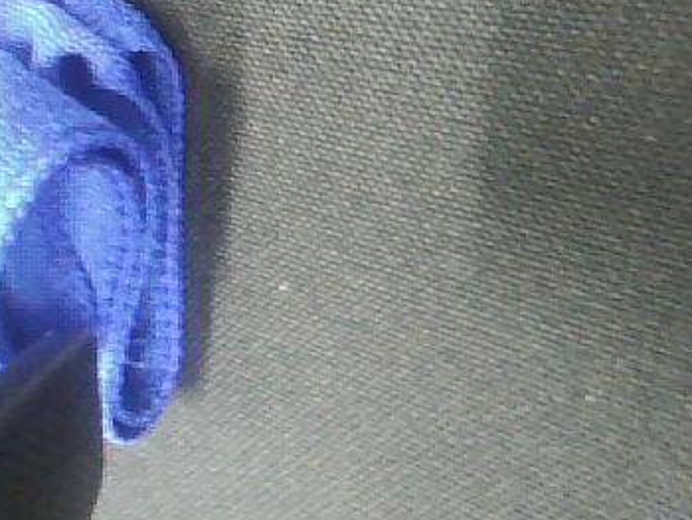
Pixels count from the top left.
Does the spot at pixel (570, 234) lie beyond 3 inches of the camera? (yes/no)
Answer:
Yes
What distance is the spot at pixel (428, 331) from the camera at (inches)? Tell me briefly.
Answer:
Looks like 6.7 inches.
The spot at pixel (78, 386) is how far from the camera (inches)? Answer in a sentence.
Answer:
It's roughly 4.5 inches from the lens.
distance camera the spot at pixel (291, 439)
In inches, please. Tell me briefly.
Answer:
Estimated at 7.8 inches.
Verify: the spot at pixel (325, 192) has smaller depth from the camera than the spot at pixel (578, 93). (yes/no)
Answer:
No
